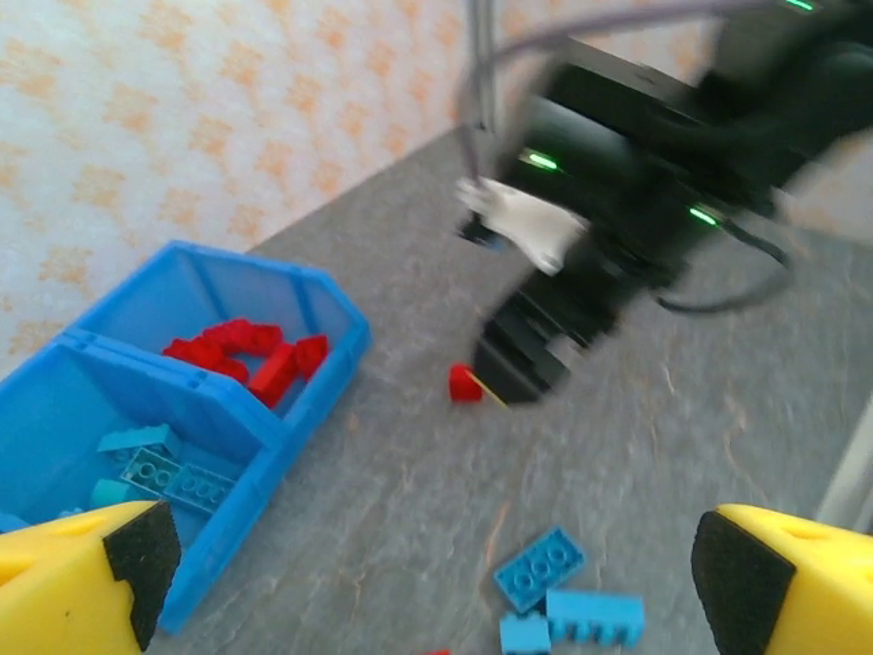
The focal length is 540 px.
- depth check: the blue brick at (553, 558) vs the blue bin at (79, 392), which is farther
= blue bin
